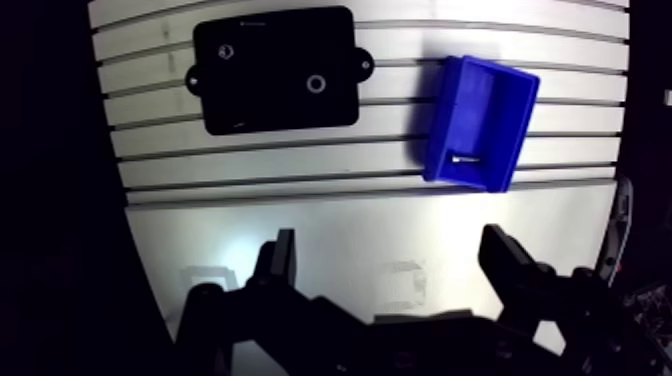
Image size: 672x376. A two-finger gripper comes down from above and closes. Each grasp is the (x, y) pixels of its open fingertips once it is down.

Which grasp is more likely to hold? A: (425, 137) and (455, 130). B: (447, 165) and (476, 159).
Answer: A

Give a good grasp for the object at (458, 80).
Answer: [[429, 114], [456, 130]]

